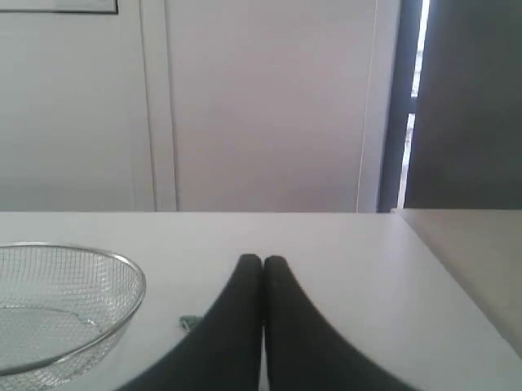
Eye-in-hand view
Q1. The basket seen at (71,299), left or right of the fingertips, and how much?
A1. It comes to 8.6 inches left.

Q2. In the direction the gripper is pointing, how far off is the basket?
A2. Something like 11.7 inches.

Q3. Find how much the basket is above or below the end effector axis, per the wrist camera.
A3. About 9.0 inches down.

